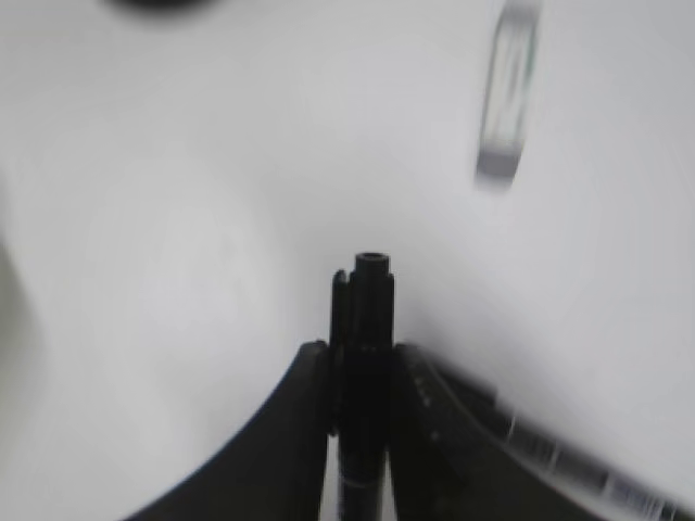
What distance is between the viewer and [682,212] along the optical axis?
20.3cm

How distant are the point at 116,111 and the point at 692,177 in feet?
0.717

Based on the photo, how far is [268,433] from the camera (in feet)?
0.267

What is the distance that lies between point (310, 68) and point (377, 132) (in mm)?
36

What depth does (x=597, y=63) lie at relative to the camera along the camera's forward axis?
208 mm

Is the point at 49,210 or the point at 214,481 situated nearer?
the point at 214,481

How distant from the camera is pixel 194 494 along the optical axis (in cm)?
6.6

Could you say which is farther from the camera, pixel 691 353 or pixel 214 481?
pixel 691 353

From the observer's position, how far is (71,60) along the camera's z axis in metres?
0.204

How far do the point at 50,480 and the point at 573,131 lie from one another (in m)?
0.227

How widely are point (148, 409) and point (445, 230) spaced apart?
0.125 m

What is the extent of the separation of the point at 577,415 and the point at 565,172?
89mm

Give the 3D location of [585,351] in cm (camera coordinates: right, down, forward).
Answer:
(8.7, 4.0, 19.6)

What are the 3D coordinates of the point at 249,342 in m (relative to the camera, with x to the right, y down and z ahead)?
(-0.036, 0.037, 0.193)

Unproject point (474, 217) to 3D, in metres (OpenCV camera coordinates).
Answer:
(0.047, -0.009, 0.201)

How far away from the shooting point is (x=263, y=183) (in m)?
0.200

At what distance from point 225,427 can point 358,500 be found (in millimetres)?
89

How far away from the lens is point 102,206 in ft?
0.651

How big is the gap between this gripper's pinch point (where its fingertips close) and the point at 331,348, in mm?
14

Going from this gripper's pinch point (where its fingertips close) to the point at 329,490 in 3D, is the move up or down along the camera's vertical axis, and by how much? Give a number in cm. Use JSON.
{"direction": "down", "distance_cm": 5.4}

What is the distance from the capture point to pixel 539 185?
0.203m

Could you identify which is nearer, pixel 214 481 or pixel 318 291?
pixel 214 481

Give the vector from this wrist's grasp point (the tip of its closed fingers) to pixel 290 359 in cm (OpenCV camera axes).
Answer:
(-2.3, 1.1, 7.2)

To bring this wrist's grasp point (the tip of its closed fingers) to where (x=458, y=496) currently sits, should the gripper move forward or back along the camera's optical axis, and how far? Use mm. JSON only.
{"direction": "back", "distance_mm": 55}

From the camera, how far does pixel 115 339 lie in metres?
0.193
